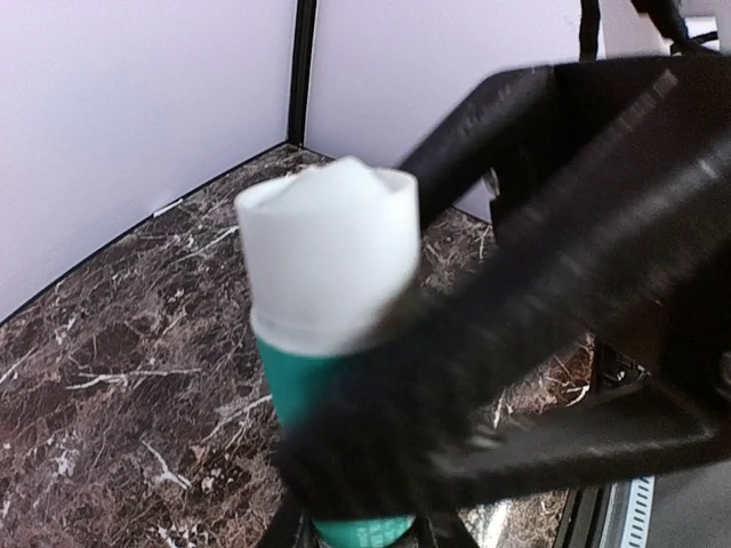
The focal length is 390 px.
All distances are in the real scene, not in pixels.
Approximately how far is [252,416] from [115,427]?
0.496ft

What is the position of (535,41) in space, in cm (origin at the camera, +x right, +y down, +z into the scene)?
(30.0, -39.2, 52.9)

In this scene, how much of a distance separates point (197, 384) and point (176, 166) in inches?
16.20

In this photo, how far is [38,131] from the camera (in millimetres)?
367

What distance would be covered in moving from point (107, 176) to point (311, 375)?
2.000ft

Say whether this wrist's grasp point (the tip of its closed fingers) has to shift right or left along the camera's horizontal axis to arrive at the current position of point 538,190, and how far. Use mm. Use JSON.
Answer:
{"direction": "right", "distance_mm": 41}

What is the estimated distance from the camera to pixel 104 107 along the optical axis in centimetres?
44.4

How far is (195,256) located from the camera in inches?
21.13

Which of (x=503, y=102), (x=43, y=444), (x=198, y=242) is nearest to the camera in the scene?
(x=503, y=102)

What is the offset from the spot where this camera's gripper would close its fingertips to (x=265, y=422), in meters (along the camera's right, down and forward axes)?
(-0.095, 0.096, 0.282)

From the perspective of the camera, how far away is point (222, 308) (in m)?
0.47

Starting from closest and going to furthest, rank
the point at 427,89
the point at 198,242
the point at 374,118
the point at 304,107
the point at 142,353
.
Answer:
1. the point at 142,353
2. the point at 198,242
3. the point at 427,89
4. the point at 374,118
5. the point at 304,107

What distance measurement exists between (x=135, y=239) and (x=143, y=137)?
16.2cm

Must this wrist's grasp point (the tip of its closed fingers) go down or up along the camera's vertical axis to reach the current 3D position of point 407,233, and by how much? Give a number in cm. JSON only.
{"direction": "up", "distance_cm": 5.9}

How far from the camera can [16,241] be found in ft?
1.30

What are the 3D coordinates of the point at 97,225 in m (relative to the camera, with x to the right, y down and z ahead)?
(-0.404, -0.079, 0.520)

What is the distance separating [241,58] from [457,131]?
2.346ft

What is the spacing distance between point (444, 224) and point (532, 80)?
615 mm

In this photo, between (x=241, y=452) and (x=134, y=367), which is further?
(x=134, y=367)

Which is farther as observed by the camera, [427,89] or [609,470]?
[427,89]

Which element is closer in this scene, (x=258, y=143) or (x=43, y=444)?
(x=43, y=444)

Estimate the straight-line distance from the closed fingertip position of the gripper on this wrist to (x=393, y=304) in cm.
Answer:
6.8

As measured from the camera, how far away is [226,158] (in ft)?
2.40

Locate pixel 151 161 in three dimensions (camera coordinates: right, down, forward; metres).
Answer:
(-0.336, -0.188, 0.567)

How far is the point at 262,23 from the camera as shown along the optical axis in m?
0.63

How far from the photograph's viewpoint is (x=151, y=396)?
0.37 meters

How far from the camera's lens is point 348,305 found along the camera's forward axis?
0.04m
